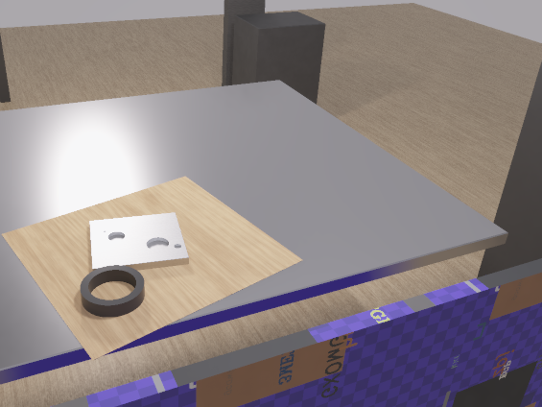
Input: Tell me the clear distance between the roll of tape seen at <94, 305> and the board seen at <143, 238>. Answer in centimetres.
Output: 0.9 centimeters
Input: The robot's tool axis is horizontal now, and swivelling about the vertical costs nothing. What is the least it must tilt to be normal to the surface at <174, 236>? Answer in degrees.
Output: 90°
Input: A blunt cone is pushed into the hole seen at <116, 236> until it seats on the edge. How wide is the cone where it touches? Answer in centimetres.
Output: 3.1 centimeters
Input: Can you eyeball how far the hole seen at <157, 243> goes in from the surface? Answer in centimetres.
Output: 0.7 centimeters
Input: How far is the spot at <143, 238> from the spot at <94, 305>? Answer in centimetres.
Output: 19.8 centimeters
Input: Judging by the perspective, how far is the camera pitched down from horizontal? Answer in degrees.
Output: 31°
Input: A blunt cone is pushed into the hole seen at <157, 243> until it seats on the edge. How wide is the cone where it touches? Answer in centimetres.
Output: 4.1 centimeters
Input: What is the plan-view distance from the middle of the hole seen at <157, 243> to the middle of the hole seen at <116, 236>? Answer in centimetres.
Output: 8.0 centimeters
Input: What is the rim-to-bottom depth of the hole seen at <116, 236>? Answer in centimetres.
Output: 0.7 centimeters
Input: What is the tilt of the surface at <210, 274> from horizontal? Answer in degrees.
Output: 0°
